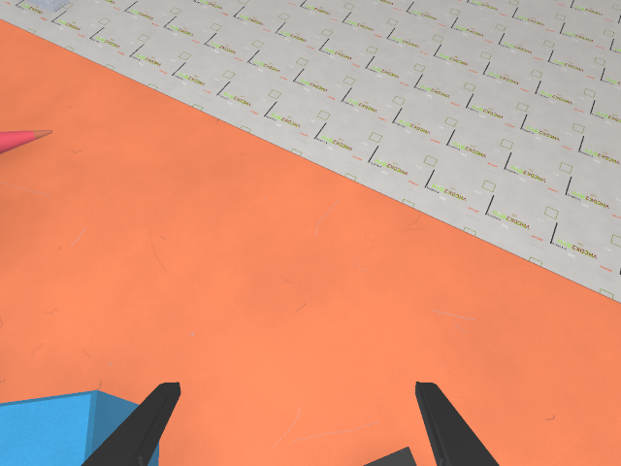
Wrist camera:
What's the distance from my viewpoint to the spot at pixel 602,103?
1550 millimetres
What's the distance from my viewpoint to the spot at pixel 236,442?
191 millimetres
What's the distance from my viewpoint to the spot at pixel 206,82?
1551 millimetres
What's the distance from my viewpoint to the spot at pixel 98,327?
214 millimetres
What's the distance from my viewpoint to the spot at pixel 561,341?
217 millimetres
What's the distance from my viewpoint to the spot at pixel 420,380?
206 millimetres
